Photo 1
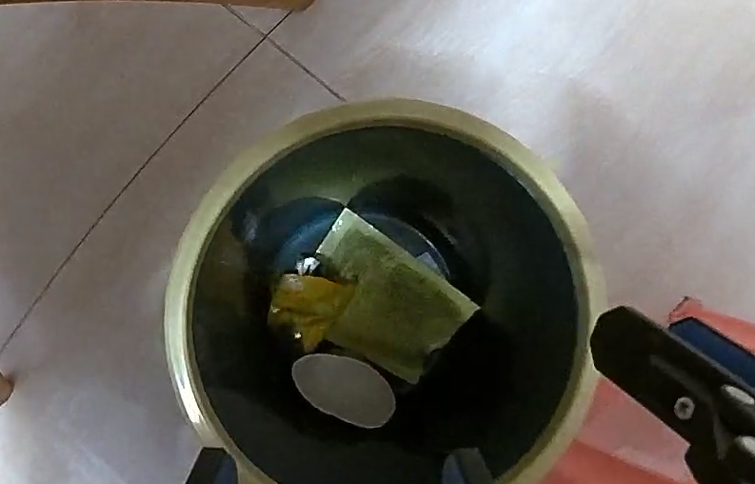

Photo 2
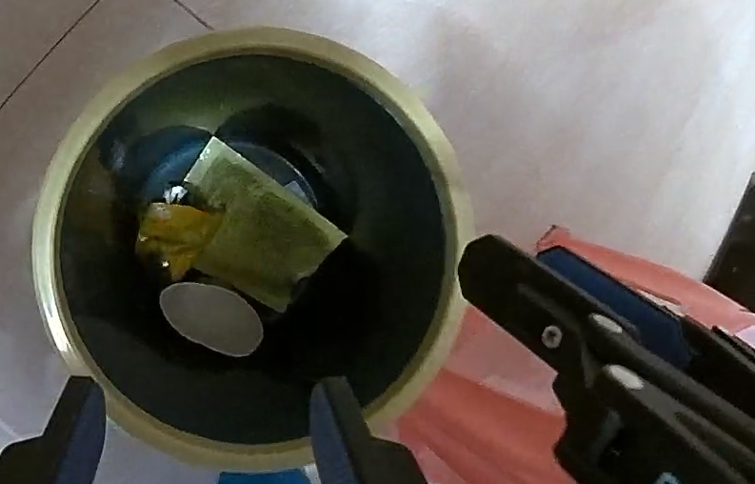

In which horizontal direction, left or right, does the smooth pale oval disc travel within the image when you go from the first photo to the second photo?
left
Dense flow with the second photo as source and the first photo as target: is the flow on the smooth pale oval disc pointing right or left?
right
